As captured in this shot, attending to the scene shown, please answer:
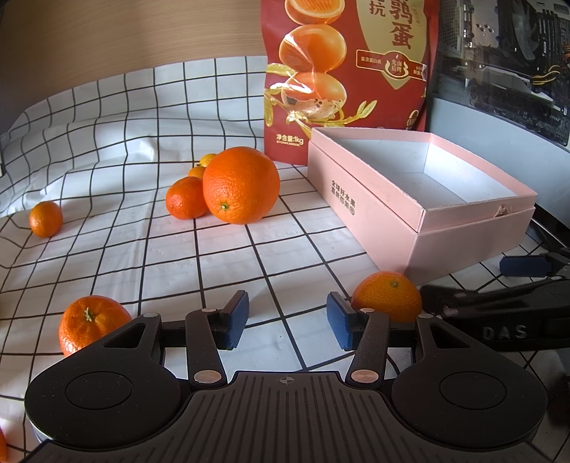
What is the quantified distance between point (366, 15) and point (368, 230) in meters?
0.295

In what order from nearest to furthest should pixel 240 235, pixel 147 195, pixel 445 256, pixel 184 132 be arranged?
1. pixel 445 256
2. pixel 240 235
3. pixel 147 195
4. pixel 184 132

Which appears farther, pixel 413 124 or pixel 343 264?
pixel 413 124

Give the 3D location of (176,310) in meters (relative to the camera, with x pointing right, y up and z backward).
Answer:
(-0.074, -0.052, -0.166)

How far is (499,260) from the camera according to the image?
205mm

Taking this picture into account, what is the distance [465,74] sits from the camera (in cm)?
32.6

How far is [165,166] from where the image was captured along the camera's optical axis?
319 millimetres

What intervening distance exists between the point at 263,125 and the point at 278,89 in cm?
8.3

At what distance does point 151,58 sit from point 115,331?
1.321 ft

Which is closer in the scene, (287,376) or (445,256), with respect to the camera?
(287,376)

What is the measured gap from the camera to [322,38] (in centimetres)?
27.3

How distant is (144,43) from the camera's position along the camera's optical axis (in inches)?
11.11

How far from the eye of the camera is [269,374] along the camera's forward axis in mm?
61

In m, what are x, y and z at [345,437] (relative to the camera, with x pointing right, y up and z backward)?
(0.012, -0.040, -0.041)

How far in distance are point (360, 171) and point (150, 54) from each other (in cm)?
35.7

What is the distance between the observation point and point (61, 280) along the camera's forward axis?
0.176 metres

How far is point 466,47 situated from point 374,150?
28.7 centimetres

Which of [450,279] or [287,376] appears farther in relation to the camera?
[450,279]

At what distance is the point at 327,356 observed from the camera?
0.141m

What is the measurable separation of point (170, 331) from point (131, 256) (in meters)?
0.157

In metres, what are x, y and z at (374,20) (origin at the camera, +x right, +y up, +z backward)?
(0.119, 0.287, -0.256)

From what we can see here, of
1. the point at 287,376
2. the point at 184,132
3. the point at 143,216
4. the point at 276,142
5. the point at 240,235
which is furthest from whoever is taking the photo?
the point at 276,142

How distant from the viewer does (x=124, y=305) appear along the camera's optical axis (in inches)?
6.50
